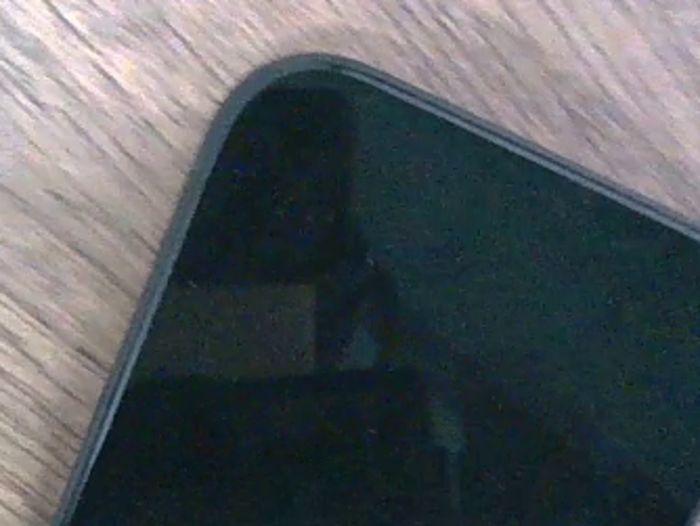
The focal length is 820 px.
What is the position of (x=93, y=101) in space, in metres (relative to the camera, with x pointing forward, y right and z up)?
(0.091, -0.028, 0.017)

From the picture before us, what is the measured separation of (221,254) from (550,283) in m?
0.037

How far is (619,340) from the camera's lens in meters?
0.097

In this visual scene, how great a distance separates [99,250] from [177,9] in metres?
0.028

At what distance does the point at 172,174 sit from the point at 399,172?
0.025m

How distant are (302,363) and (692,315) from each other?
0.156 ft

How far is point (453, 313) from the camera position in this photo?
9.3 cm

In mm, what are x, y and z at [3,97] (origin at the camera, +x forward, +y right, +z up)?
(90, -37, 18)

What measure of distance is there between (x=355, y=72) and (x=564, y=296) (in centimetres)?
3.5

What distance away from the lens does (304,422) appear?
0.091 metres

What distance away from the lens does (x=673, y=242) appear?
0.321 feet

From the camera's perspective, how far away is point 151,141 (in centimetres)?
9.2

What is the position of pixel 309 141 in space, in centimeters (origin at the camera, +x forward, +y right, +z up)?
(9.0, -0.4, 1.3)

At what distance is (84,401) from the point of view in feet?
0.307

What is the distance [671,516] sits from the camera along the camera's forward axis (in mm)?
100

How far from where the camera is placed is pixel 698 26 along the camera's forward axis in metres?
0.099

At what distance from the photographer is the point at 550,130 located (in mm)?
98
